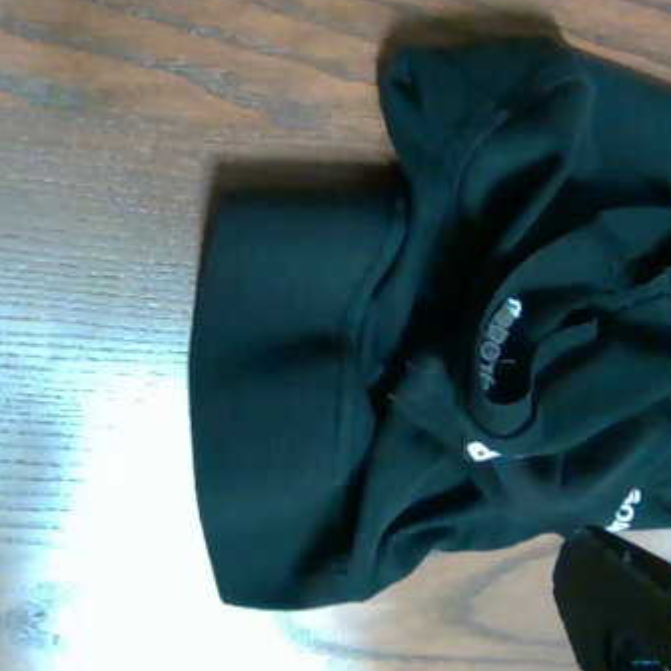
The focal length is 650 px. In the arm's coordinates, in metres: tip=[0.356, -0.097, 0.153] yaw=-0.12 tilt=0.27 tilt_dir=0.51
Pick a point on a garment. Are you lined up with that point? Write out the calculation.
Garment: pixel (514, 316)
Spot straight below the gripper: (161, 298)
Offset right in the picture ~ 0.126 m
Offset up in the picture ~ -0.003 m
Picture right, in the arm's axes = (cos(yaw), sin(yaw)) = (cos(-0.12), sin(-0.12)) = (0.993, -0.120)
Picture up, in the arm's axes = (-sin(yaw), cos(yaw)) = (0.120, 0.993)
Move = offset right * picture right + offset up * picture up = 0.126 * (0.993, -0.120) + (-0.003) * (0.120, 0.993) = (0.125, -0.018) m
New position = tip + move = (0.356, -0.097) + (0.125, -0.018) = (0.481, -0.115) m
Length of the move = sqrt(0.125**2 + (-0.018)**2) = 0.126 m
Lined up (within 0.02 m)? 0.126 >= 0.02, so no
